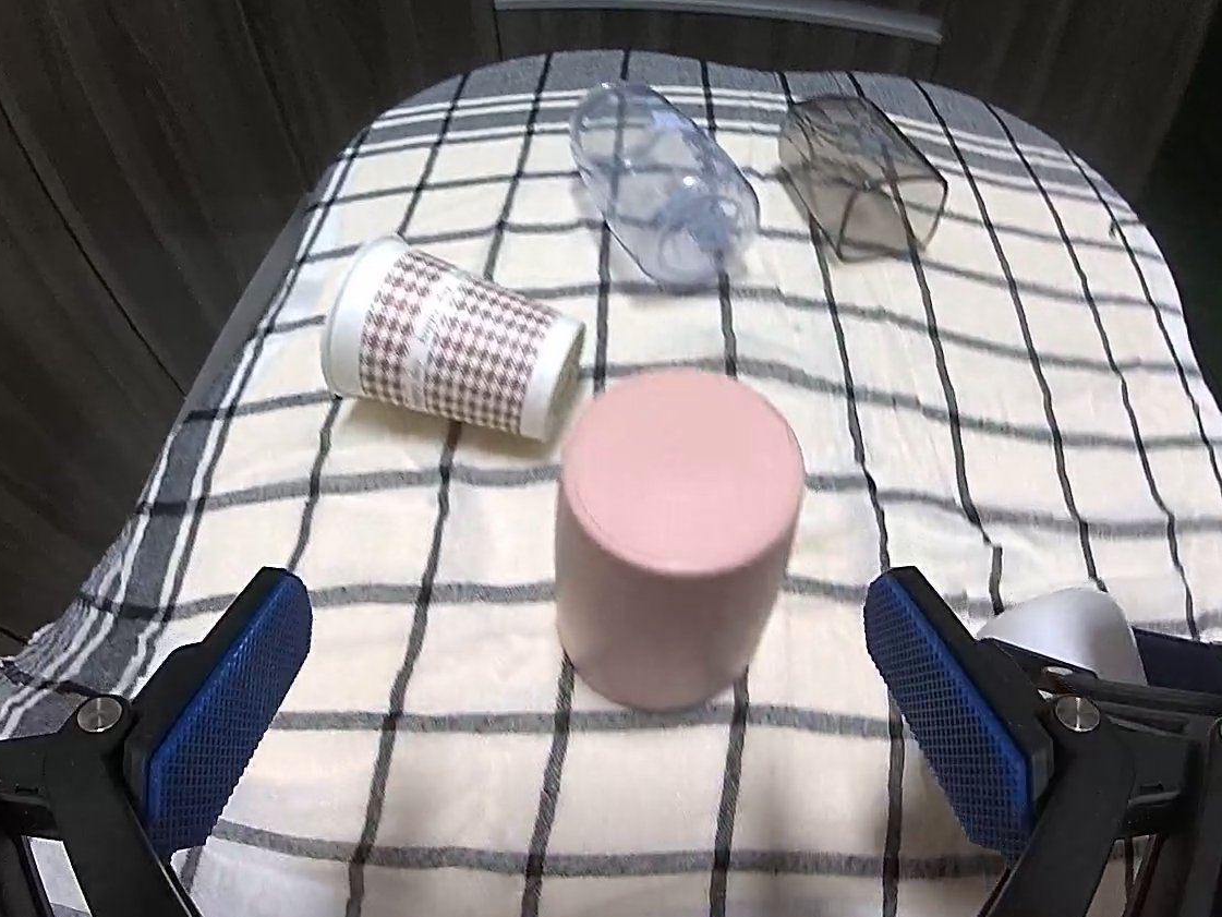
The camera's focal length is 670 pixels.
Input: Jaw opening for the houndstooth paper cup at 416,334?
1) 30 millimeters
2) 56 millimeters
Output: 2
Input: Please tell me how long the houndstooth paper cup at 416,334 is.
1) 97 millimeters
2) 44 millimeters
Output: 1
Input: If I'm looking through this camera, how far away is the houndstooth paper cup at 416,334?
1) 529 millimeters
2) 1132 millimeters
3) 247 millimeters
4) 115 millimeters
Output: 3
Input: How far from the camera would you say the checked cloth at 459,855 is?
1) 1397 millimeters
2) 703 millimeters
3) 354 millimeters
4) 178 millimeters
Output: 4
